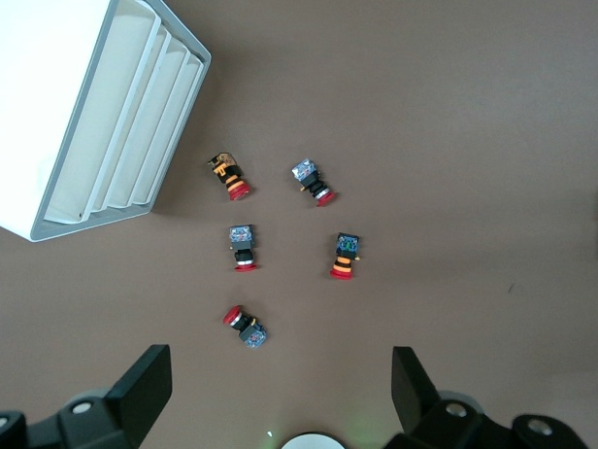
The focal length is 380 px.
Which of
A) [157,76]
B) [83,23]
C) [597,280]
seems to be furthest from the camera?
[597,280]

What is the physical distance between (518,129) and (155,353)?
0.668 metres

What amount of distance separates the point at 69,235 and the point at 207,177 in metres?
0.274

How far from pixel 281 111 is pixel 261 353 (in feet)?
1.422

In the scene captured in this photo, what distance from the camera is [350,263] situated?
63.8cm

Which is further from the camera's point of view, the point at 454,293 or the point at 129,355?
the point at 129,355

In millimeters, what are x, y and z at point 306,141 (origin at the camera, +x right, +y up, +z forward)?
(12, 140, 635)

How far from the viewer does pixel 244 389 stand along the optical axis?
0.707m

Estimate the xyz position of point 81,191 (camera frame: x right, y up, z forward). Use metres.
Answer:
(-0.253, 0.038, 0.438)

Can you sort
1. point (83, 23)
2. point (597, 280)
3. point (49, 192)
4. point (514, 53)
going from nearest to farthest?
1. point (83, 23)
2. point (49, 192)
3. point (514, 53)
4. point (597, 280)

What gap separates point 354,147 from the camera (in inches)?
24.92

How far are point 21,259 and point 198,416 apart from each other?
1.431ft

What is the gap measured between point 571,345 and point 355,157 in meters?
0.519

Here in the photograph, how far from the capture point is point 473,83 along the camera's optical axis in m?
0.610

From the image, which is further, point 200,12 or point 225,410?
point 225,410

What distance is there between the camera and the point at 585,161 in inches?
24.43

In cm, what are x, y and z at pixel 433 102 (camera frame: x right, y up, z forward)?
(22.3, 20.2, 61.7)

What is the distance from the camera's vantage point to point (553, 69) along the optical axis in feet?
1.975

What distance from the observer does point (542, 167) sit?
2.050 ft

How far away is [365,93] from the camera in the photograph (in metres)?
0.620

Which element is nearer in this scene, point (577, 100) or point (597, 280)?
point (577, 100)

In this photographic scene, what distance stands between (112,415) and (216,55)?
615 mm

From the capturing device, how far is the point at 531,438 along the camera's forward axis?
9.1cm
